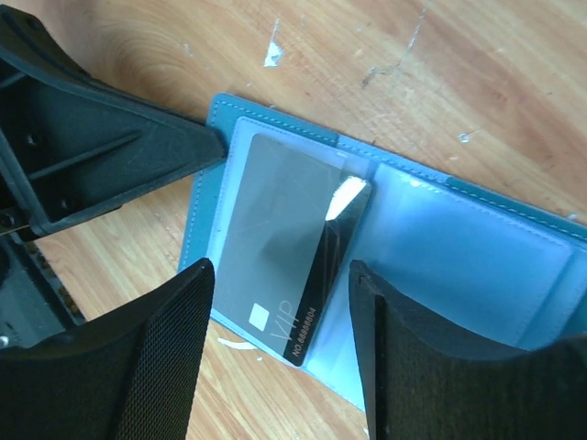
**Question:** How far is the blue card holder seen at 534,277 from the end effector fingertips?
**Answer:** 0.084 metres.

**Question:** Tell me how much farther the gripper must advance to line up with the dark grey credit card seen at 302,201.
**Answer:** 0.024 metres.

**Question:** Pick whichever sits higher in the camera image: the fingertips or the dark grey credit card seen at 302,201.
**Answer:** The dark grey credit card seen at 302,201.

